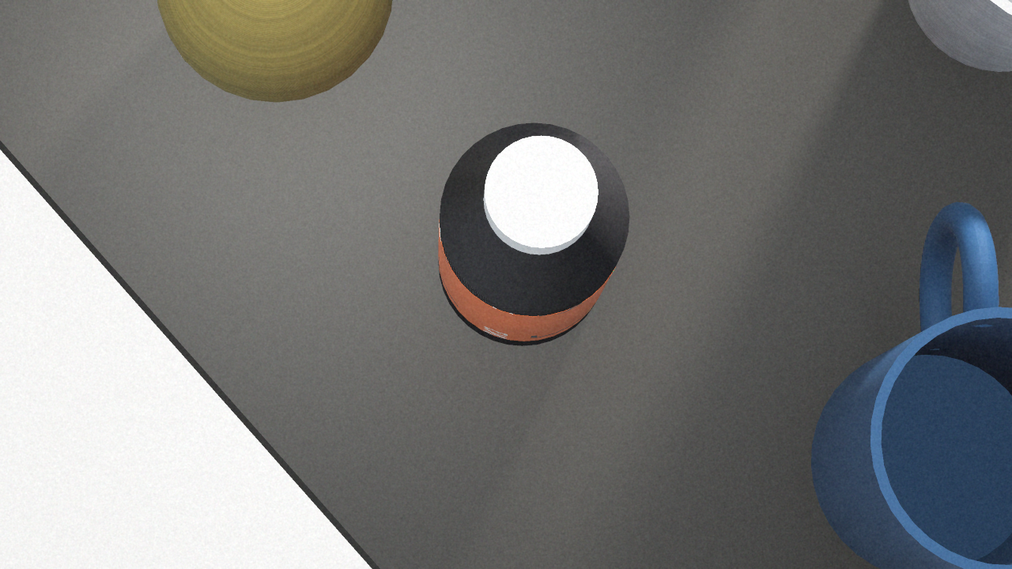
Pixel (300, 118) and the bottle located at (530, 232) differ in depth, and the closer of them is the bottle located at (530, 232).
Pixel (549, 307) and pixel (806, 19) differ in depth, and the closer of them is pixel (549, 307).
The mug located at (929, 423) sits 0.776 meters from the camera.
